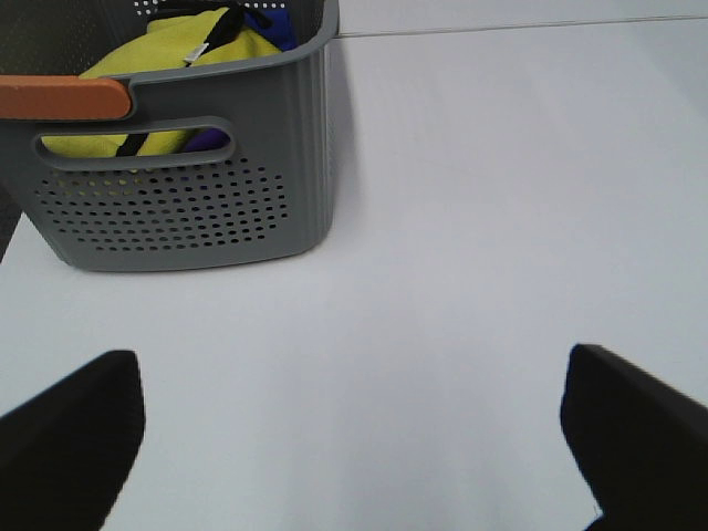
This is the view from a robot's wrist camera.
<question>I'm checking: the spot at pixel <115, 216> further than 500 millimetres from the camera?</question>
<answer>no</answer>
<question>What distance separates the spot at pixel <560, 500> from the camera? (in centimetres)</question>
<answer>Somewhere near 32.2 centimetres.</answer>
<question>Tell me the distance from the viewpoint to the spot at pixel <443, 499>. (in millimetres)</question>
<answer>324 millimetres, roughly.</answer>
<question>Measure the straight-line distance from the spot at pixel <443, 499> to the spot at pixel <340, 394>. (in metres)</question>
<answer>It's about 0.090 metres.</answer>
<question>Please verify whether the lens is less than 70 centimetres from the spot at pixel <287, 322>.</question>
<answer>yes</answer>
